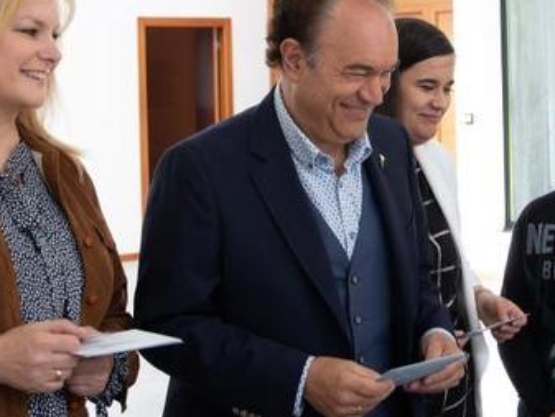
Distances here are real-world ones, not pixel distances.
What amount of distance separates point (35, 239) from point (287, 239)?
0.41m

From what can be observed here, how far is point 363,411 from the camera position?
1.84 meters

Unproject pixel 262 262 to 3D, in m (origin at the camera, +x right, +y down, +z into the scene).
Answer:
(-0.02, 0.09, 1.95)

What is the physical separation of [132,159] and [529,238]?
8756mm

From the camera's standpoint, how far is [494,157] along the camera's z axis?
31.1 ft

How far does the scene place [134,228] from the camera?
11226 millimetres

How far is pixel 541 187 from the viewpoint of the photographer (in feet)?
30.4

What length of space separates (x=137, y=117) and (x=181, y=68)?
2.81 ft

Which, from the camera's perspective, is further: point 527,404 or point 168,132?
point 168,132

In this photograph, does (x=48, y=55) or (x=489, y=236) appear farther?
(x=489, y=236)

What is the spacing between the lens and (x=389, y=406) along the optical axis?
2084mm

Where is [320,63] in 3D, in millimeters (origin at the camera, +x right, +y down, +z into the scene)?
(71, -240, 1944)

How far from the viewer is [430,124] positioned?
2540mm

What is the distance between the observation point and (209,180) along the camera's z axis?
1.95m

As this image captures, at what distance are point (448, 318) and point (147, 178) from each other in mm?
9299

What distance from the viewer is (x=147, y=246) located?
6.59 ft

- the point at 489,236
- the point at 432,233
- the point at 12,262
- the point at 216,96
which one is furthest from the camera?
the point at 216,96

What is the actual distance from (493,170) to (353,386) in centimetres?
789

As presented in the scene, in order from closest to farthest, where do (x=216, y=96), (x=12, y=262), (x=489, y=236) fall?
(x=12, y=262)
(x=489, y=236)
(x=216, y=96)

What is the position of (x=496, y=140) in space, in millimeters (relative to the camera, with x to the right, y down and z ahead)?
(1772, -545, 9468)

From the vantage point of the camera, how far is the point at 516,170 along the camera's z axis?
9.41 meters

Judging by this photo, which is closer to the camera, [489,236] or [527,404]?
[527,404]

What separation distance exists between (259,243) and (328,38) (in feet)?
1.16
